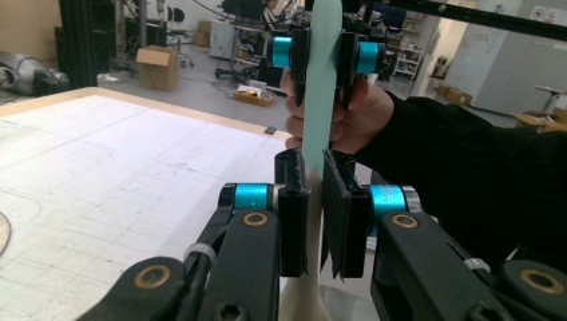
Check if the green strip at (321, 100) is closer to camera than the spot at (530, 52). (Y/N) Y
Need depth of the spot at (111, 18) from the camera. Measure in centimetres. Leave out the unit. 315.4
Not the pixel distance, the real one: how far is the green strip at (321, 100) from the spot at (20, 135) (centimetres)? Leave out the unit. 48.2
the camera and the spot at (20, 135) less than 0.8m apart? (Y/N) Y
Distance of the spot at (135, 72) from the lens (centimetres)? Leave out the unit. 318.2
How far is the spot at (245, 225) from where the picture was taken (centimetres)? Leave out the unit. 6.9
